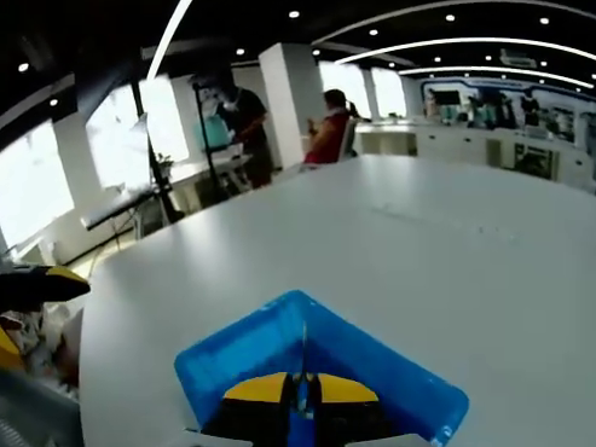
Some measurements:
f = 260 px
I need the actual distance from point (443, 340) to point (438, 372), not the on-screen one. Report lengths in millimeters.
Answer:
37 millimeters
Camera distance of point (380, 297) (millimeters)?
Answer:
259 millimeters
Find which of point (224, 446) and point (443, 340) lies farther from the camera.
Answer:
point (443, 340)
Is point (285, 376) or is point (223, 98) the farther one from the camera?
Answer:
point (223, 98)
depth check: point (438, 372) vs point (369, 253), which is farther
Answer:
point (369, 253)
